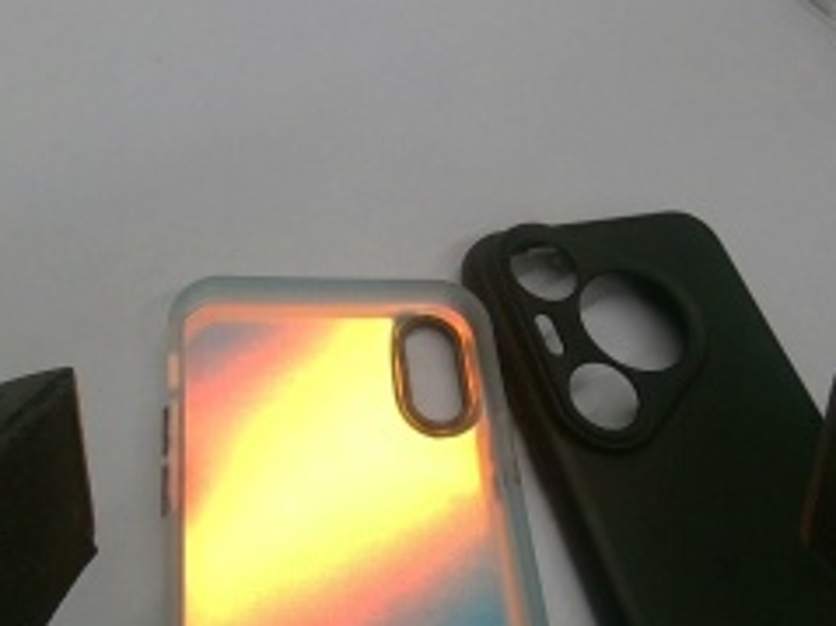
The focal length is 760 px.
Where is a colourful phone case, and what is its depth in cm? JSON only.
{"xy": [344, 564], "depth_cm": 15.7}
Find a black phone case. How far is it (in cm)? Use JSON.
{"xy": [708, 547], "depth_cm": 16.4}
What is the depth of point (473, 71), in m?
0.24
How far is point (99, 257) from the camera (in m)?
0.18
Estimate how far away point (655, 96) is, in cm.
24.8
